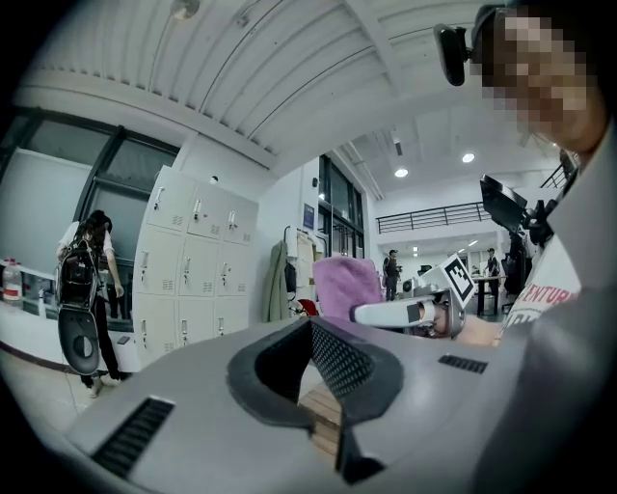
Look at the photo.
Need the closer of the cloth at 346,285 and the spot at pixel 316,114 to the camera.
the cloth at 346,285
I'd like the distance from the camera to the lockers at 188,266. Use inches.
34.5 inches
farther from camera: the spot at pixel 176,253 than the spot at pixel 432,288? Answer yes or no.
yes
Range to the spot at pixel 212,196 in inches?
41.0 inches
